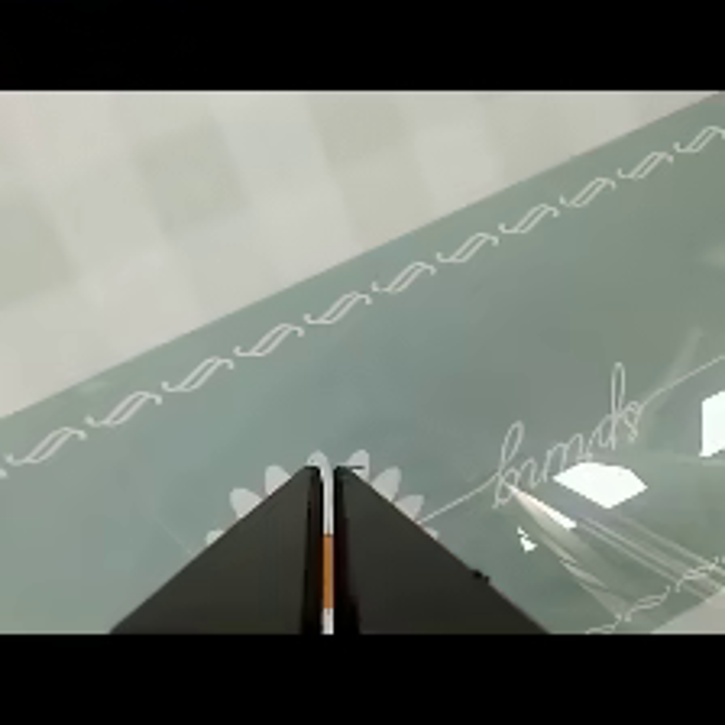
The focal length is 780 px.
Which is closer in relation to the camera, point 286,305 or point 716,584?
point 286,305

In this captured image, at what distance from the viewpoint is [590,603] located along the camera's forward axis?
423 millimetres

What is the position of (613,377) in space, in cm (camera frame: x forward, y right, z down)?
(40.1, 14.2, 0.1)

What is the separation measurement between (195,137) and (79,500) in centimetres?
16.0

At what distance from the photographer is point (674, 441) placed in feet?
1.379

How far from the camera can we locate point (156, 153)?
0.314 m

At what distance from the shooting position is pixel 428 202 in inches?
13.92

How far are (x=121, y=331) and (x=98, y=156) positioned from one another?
7.0 cm

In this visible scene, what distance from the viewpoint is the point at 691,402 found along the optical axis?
0.419 m

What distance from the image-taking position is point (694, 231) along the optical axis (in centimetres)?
40.0

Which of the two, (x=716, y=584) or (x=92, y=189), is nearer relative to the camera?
(x=92, y=189)

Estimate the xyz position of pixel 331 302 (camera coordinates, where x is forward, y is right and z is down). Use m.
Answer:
(0.349, -0.003, -0.033)

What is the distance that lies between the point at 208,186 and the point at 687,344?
0.263 meters

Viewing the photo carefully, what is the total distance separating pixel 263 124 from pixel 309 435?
13.8 centimetres

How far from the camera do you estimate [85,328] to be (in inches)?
12.55

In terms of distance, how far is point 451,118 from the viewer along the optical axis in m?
0.349

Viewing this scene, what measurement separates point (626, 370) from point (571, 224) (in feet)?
0.273

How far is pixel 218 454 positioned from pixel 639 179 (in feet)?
0.802

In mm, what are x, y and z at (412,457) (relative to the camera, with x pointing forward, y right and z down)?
(375, 36, 40)

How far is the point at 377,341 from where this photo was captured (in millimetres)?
359
